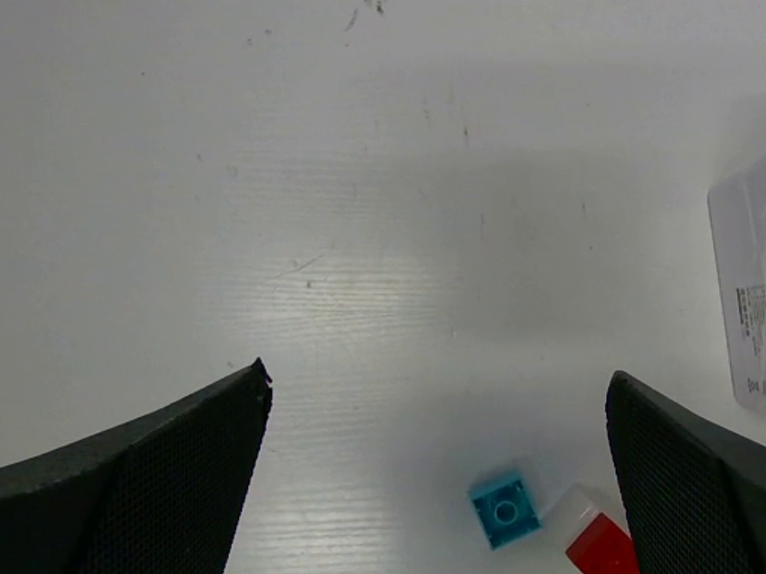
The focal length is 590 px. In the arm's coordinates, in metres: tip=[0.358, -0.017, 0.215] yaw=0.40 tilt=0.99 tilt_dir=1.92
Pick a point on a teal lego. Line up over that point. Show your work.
Teal lego: pixel (504, 509)
Where the gripper would land: (423, 376)
Offset right in the image ≈ 0.048 m
Offset up in the image ≈ -0.076 m
Image right, in the arm's axes = (cos(yaw), sin(yaw)) = (cos(0.40), sin(0.40)) = (0.921, 0.389)
Image up, in the arm's axes = (-sin(yaw), cos(yaw)) = (-0.389, 0.921)
Move = offset right * image right + offset up * image up = 0.048 * (0.921, 0.389) + (-0.076) * (-0.389, 0.921) = (0.074, -0.051) m
Target = tip + move = (0.358, -0.017) + (0.074, -0.051) = (0.432, -0.068) m
Distance to move = sqrt(0.074^2 + (-0.051)^2) = 0.090 m
Lined up already (within 0.02 m)? 0.090 >= 0.02, so no
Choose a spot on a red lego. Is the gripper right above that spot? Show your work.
Red lego: pixel (602, 559)
Where the gripper would land: (423, 376)
Offset right in the image ≈ 0.099 m
Offset up in the image ≈ -0.099 m
Image right, in the arm's axes = (cos(yaw), sin(yaw)) = (cos(0.40), sin(0.40)) = (0.921, 0.389)
Image up, in the arm's axes = (-sin(yaw), cos(yaw)) = (-0.389, 0.921)
Move = offset right * image right + offset up * image up = 0.099 * (0.921, 0.389) + (-0.099) * (-0.389, 0.921) = (0.130, -0.053) m
Target = tip + move = (0.358, -0.017) + (0.130, -0.053) = (0.488, -0.070) m
Distance to move = sqrt(0.130^2 + (-0.053)^2) = 0.140 m
Lined up (within 0.02 m)? 0.140 >= 0.02, so no
